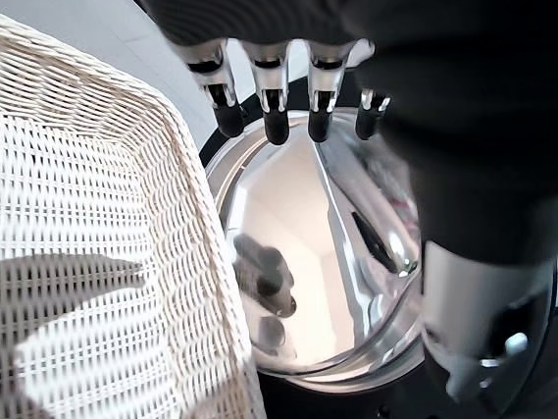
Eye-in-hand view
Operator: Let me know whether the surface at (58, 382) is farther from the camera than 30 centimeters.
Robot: No
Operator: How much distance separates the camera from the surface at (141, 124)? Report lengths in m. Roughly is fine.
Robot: 0.33 meters
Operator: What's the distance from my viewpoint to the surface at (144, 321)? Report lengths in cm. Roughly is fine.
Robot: 27 centimeters
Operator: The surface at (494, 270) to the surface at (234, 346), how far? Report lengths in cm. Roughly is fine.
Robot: 23 centimeters
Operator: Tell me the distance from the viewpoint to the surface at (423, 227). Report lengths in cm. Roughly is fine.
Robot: 7 centimeters
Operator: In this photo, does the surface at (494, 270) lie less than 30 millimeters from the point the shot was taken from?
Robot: No
